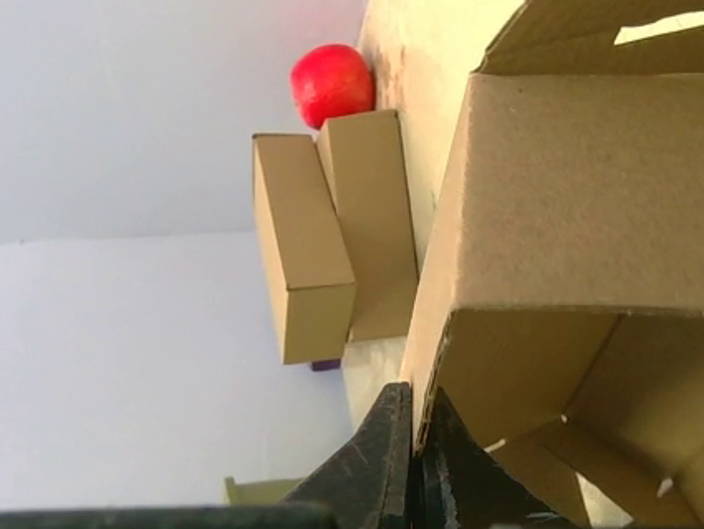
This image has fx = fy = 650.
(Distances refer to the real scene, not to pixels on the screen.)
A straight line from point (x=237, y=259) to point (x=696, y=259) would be 35.1 inches long.
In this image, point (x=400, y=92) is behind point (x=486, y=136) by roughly 16.9 inches.
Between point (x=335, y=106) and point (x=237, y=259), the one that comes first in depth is point (x=335, y=106).
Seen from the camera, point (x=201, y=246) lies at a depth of 37.8 inches.
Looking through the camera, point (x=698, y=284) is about 3.7 inches away.
